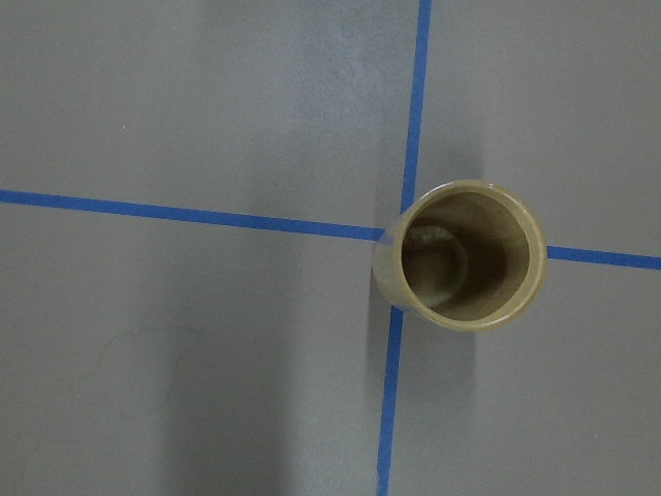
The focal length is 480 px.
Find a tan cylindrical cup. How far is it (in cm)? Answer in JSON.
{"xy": [460, 260], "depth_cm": 37.7}
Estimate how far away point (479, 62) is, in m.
0.401
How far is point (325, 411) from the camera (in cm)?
37.0
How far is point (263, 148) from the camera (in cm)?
39.1
